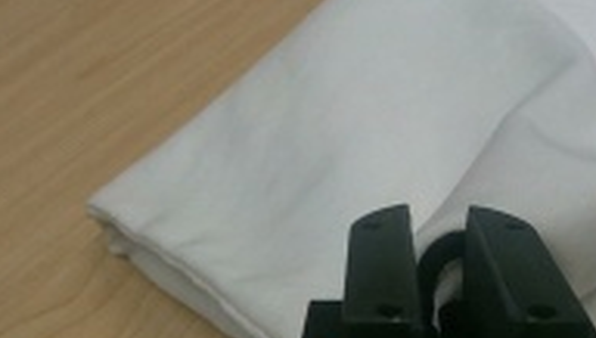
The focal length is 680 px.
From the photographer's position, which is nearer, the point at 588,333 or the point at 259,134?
the point at 588,333

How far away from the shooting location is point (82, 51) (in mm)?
326

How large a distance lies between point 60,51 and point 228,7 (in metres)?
0.08

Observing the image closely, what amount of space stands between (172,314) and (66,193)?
0.08 m

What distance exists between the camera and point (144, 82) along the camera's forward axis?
0.29m

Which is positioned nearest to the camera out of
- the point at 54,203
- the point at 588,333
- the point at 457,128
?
the point at 588,333

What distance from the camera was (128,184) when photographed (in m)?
0.23

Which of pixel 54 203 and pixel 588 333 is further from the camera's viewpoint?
pixel 54 203

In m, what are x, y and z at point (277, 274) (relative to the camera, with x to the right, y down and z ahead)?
(-0.005, 0.029, 0.185)

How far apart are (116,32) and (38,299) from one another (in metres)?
0.16

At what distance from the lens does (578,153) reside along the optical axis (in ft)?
0.49

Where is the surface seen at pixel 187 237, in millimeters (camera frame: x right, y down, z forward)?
(-32, 21, 205)

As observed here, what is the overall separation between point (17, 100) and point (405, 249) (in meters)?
0.26

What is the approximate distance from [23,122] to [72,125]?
0.03 metres

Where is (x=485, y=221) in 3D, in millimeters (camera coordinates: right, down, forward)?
(29, 8, 101)

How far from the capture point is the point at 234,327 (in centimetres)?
18.0

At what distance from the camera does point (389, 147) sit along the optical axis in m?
0.20

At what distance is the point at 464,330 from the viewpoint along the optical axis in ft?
0.31

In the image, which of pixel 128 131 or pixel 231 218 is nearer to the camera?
pixel 231 218

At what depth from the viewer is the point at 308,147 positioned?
0.21 metres

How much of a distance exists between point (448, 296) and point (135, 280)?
0.12m

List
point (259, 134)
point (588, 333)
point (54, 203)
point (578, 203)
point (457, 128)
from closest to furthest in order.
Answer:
point (588, 333) < point (578, 203) < point (457, 128) < point (259, 134) < point (54, 203)

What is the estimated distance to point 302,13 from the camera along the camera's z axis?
0.970 feet
